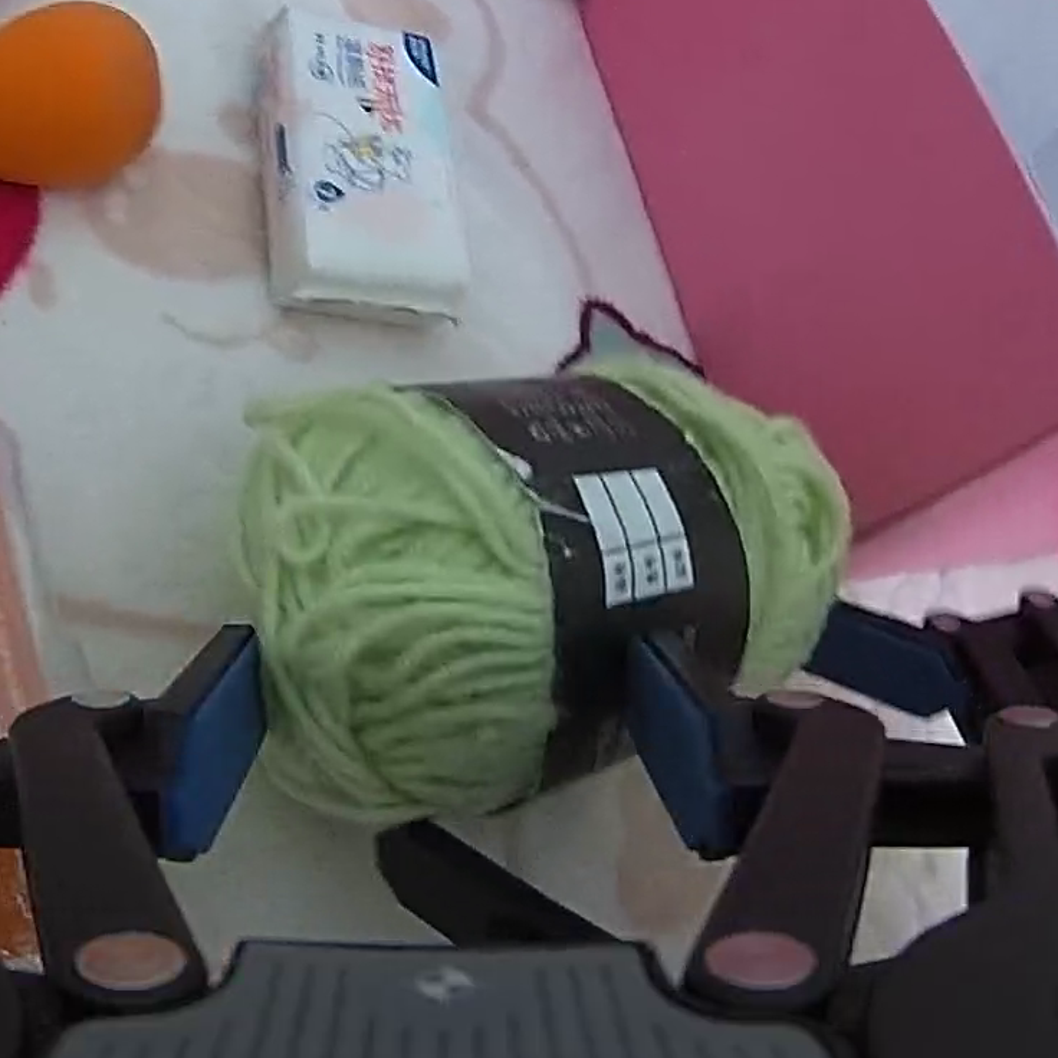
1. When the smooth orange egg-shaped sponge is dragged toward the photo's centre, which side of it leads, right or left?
right
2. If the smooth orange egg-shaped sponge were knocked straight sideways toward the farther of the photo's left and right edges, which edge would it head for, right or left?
right
